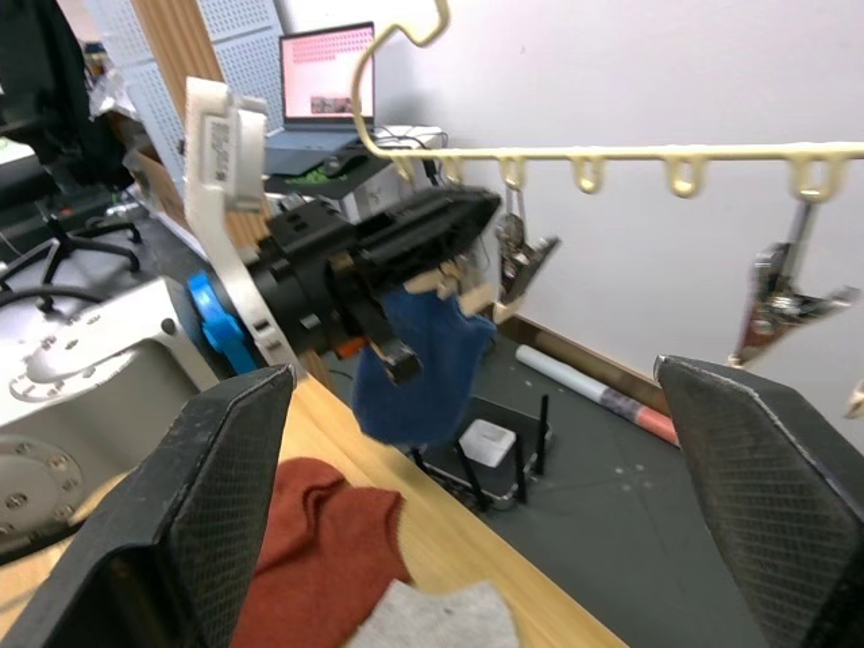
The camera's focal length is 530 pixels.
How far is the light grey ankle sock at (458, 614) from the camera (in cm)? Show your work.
Actual size ≈ 8.4 cm
Endpoints: (373, 614), (509, 614)
Size in pixels = 509 - 373 = 136 px
Depth = focal length × actual size / size in pixels = 530 × 8.4 / 136 = 32.7 cm
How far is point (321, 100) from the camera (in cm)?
141.0
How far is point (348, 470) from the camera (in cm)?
41.8
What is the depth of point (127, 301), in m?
0.20
